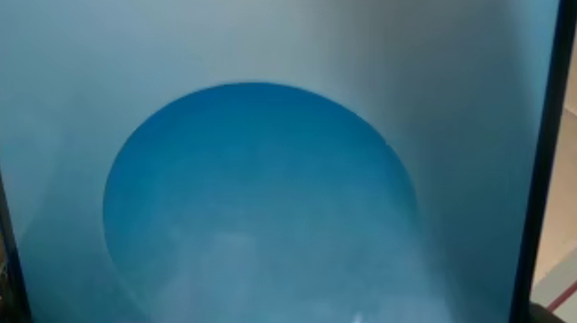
Operator: Tell me the distance from the camera to point [74, 19].
Robot: 0.074 m
Operator: Quick check: how far is point [258, 111] from point [359, 90]?
Robot: 0.014 m
Operator: Which of point [561, 202] and point [513, 114] is the camera farther from?
Robot: Point [561, 202]
Operator: How far away does point [445, 169] sit from the point where this was shot?
Robot: 0.082 m
Operator: how far away is point [359, 90] from the camera in this shot
Robot: 0.077 m
Operator: Along the viewing direction, how far away is point [370, 278]?
Robot: 0.088 m
Operator: distance camera point [258, 111]
Robot: 0.079 m
